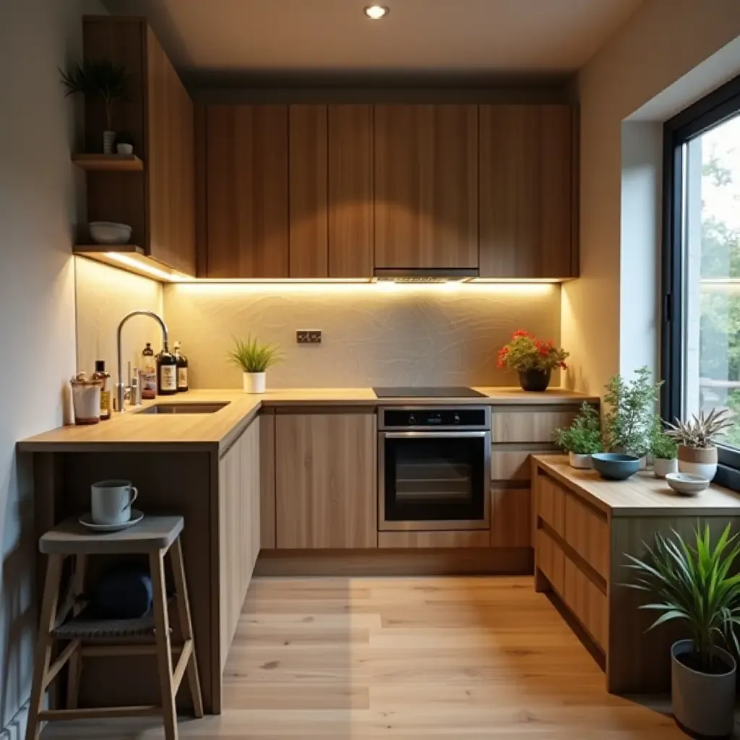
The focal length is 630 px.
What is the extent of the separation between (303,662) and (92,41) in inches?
95.7

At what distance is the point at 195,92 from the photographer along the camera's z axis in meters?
3.50

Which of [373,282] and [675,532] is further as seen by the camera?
[373,282]

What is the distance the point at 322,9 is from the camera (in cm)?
265

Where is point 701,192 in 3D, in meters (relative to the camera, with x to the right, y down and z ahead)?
(1.39, -0.75, 2.65)

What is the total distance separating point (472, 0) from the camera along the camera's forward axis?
8.47ft

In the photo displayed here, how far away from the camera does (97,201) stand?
2.40 m

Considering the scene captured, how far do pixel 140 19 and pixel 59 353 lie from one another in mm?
1284

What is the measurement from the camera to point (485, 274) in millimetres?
3342

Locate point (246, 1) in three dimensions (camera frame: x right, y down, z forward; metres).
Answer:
(-0.51, -1.51, 2.59)

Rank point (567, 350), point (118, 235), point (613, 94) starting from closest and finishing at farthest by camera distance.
point (118, 235), point (613, 94), point (567, 350)

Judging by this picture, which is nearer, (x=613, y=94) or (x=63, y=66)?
(x=63, y=66)

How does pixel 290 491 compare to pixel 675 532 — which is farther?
pixel 290 491

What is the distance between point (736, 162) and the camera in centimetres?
239

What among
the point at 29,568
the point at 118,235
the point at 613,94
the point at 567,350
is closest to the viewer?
the point at 29,568

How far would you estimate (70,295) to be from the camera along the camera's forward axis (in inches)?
89.8

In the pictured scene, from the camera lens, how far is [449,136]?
3.29 metres

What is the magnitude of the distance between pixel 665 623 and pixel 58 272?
2.37m

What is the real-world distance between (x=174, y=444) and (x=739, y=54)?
2254 millimetres

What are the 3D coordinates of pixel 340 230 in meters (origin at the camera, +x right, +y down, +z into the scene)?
(-0.16, -0.73, 3.29)

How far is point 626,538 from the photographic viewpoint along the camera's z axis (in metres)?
2.09

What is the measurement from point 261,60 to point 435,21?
0.93 metres

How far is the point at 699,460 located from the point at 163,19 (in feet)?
9.37
